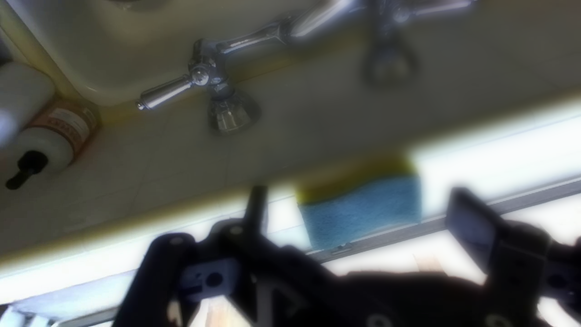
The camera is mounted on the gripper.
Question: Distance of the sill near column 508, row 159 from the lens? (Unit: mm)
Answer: around 320 millimetres

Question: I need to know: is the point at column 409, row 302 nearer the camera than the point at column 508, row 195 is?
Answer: yes

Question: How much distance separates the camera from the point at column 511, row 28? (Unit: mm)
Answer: around 402 millimetres

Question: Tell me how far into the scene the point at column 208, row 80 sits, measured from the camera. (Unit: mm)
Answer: around 330 millimetres

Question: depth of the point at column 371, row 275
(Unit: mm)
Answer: around 97 millimetres

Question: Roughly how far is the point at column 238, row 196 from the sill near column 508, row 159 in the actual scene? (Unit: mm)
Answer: around 262 millimetres

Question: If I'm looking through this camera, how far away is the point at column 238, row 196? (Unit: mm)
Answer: around 325 millimetres

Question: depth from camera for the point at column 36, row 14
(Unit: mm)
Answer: around 473 millimetres

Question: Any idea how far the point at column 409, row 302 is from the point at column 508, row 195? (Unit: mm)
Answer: around 380 millimetres

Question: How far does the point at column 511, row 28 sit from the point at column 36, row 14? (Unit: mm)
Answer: around 634 millimetres

